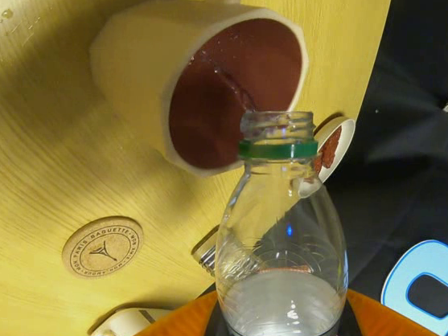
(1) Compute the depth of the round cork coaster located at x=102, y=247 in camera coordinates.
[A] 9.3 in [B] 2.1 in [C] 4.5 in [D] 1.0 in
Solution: [A] 9.3 in
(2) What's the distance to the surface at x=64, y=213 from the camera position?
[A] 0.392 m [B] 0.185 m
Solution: [B] 0.185 m
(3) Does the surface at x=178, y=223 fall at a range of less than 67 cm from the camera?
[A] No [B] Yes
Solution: [B] Yes
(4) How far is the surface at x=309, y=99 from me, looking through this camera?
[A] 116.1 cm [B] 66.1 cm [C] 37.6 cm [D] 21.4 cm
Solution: [C] 37.6 cm
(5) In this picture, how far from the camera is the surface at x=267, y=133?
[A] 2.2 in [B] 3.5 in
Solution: [B] 3.5 in
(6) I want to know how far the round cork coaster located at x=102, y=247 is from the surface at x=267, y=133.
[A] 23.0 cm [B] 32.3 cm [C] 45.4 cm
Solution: [A] 23.0 cm
